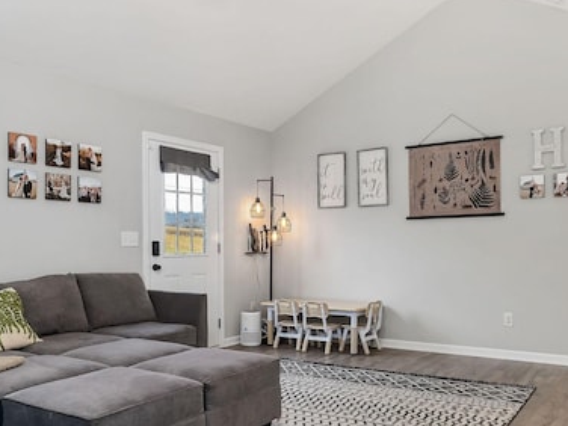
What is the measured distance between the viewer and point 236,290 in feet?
19.9

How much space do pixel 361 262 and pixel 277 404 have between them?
2928 millimetres

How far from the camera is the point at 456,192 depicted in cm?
531

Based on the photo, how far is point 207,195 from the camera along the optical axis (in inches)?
230

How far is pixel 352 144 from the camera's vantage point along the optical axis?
238 inches

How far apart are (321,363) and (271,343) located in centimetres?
100

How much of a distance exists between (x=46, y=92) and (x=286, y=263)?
308cm

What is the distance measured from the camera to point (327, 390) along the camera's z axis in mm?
4059

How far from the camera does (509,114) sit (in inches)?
200

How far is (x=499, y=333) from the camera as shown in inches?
198

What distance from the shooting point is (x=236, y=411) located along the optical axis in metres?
2.88

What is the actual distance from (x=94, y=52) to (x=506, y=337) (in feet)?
13.8

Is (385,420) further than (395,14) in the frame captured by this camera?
No

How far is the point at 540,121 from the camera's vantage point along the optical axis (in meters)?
4.92

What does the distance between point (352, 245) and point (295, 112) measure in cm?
165

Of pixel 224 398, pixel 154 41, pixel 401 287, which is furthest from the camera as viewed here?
pixel 401 287

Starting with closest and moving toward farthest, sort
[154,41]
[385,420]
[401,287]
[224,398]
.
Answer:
[224,398] < [385,420] < [154,41] < [401,287]

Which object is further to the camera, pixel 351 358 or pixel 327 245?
pixel 327 245

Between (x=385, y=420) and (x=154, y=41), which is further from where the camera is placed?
(x=154, y=41)

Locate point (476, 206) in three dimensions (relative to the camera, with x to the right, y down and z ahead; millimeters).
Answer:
(1800, -62, 5186)

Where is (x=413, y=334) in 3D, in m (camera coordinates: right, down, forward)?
(1.29, 1.22, 5.53)

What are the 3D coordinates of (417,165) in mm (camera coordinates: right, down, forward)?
(1326, -467, 5554)

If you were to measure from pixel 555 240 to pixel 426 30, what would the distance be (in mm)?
2365
